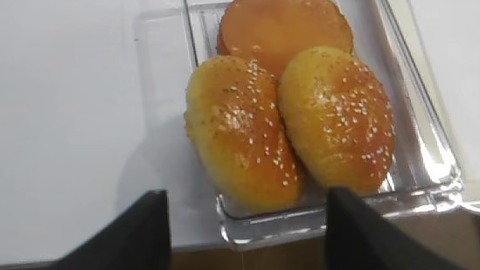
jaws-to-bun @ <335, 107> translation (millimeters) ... right 48, then up 2, then forward 112
